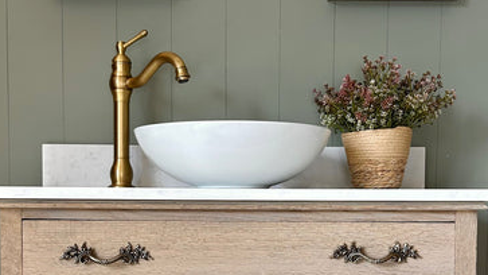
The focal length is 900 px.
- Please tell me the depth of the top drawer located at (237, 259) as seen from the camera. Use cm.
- ~170.9 centimeters
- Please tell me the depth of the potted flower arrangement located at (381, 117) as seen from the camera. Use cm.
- ~201.0 centimeters
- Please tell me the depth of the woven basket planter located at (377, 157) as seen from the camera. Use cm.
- ~196.6 centimeters
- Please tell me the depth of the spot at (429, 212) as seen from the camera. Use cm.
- ~171.6 centimeters
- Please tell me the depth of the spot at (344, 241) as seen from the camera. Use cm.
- ~171.3 centimeters
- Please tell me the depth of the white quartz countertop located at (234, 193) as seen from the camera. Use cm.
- ~168.9 centimeters
